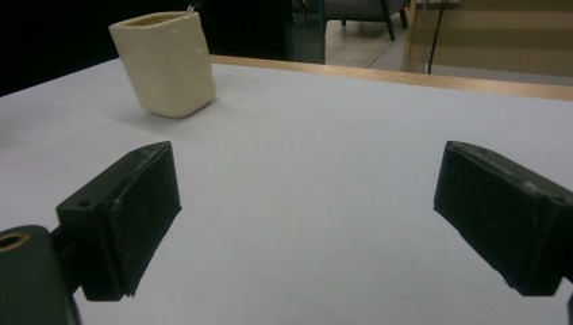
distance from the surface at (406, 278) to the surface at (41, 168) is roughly 35.3 cm
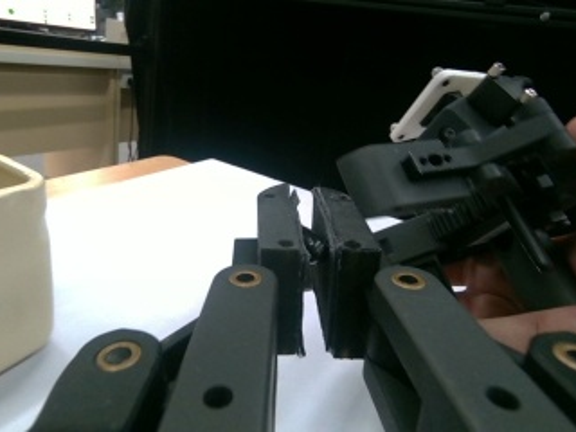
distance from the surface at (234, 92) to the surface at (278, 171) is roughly 31.6 cm
